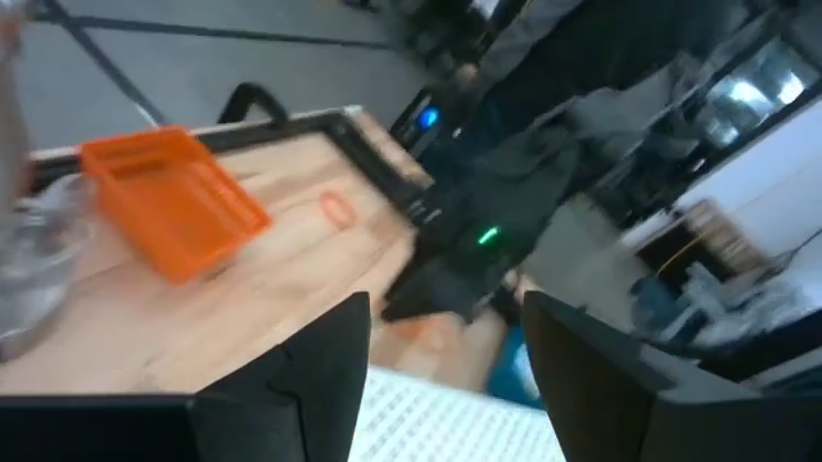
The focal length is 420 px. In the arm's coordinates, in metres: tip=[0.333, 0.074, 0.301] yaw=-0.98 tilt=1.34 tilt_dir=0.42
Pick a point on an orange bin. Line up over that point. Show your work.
Orange bin: at (172, 199)
Where the gripper would land: below the picture
Gap right in the picture ≈ -0.126 m
Gap up in the picture ≈ 0.307 m
Picture right, in the arm's axes = (cos(yaw), sin(yaw)) = (cos(-0.98), sin(-0.98)) = (0.557, -0.830)
Picture up, in the arm's axes = (-sin(yaw), cos(yaw)) = (0.830, 0.557)
Move = gap right × picture right + gap up × picture up = -0.126 × (0.557, -0.830) + 0.307 × (0.830, 0.557) = (0.185, 0.276) m
New position = tip + move = (0.333, 0.074) + (0.185, 0.276) = (0.518, 0.350) m
Length of the move = √(0.185² + 0.276²) = 0.332 m
Lined up before the move (within 0.02 m)? 0.332 ≥ 0.02, so no
